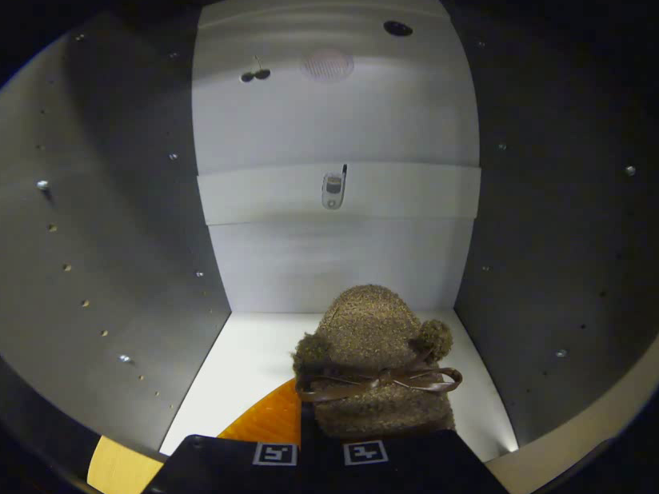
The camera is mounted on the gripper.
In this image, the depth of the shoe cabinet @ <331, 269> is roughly 362 millimeters.
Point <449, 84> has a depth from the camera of 248 millimeters.
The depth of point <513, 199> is 230 millimeters.
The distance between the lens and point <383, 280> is 370 millimeters.
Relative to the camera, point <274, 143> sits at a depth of 290 millimeters.
